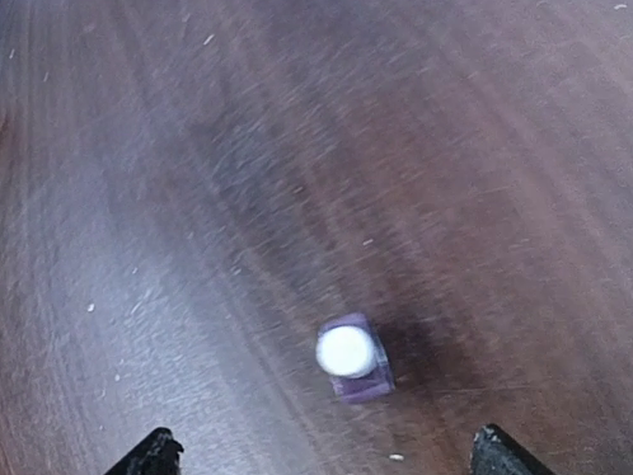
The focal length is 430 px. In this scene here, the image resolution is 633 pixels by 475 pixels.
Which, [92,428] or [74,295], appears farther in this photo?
[74,295]

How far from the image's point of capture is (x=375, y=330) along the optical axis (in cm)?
19.3

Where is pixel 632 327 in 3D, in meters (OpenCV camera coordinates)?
(0.154, 0.045, 0.169)

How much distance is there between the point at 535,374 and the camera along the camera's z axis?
0.568ft

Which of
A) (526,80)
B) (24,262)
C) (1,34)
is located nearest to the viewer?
(526,80)

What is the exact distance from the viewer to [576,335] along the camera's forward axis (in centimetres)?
17.5

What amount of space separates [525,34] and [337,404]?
245mm

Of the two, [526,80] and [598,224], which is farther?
[526,80]

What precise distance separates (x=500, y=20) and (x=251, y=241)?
0.212 metres

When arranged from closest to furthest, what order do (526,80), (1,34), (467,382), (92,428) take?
(467,382) < (92,428) < (526,80) < (1,34)

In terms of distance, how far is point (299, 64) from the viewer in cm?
25.4

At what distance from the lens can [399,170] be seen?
21.8 centimetres

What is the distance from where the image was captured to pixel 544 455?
0.160 m

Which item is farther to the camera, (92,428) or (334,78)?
(334,78)

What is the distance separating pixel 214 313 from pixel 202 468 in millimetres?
79

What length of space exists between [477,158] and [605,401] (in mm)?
140

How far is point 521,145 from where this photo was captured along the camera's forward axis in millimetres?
211

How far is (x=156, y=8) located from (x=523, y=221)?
1.032ft

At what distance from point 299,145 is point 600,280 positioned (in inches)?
6.85

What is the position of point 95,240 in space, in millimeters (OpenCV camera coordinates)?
(-133, 3, 238)

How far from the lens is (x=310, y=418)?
185 millimetres

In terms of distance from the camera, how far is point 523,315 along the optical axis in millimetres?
183

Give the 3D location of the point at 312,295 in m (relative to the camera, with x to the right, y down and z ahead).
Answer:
(-0.002, 0.028, 0.205)
